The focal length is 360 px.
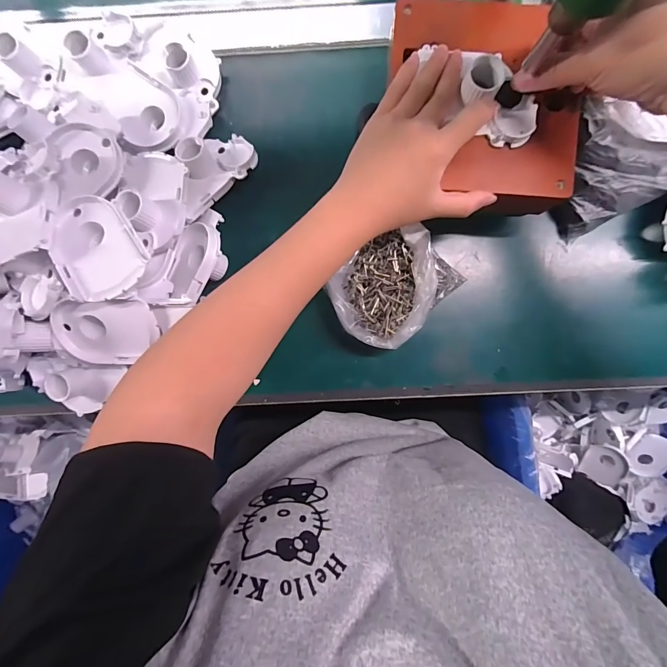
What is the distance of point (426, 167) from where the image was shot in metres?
0.26

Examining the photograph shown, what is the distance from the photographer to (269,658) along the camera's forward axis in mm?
182

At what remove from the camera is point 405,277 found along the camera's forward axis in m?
0.33

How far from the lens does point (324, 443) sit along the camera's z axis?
16.23 inches

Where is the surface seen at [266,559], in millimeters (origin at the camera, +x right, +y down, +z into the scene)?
(-41, 137, 220)

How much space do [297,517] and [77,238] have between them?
28.3 centimetres

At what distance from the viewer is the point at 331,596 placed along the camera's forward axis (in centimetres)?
21.3

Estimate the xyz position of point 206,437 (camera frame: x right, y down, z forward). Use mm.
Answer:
(-90, 74, 259)

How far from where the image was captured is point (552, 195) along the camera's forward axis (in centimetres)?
29.3

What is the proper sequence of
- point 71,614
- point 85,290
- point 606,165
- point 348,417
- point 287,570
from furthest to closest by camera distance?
point 348,417 → point 606,165 → point 85,290 → point 287,570 → point 71,614

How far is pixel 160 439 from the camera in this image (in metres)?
0.23

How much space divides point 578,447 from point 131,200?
2.597 ft

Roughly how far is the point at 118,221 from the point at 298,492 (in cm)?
25.5

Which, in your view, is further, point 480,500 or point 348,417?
point 348,417

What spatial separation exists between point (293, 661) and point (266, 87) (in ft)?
1.47

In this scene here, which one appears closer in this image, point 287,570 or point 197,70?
point 287,570

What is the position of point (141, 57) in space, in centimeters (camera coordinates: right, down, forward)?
(-18.4, -26.6, 35.0)

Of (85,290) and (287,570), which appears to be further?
(85,290)

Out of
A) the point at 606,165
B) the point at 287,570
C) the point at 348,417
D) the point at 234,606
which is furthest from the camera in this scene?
the point at 348,417

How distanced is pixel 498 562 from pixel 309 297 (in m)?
0.21

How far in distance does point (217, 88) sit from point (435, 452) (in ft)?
1.35

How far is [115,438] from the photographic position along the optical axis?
0.711ft

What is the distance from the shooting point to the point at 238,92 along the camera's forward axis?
0.36 m
